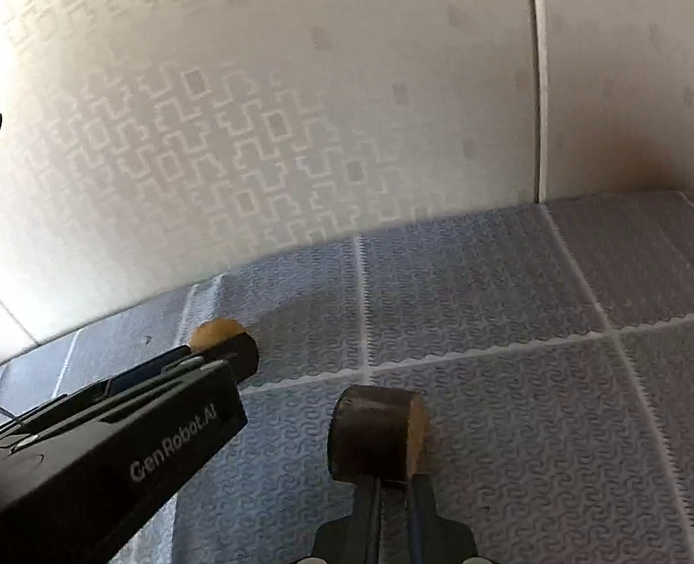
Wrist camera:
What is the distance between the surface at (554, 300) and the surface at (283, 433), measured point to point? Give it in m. approx. 0.132 m
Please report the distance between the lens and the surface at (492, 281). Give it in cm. approx. 19.1 cm
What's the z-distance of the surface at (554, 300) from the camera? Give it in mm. approx. 174 mm
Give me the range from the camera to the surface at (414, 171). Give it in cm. approx. 22.8 cm
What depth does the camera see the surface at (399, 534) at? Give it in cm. approx. 11.6 cm
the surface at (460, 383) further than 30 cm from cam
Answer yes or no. no
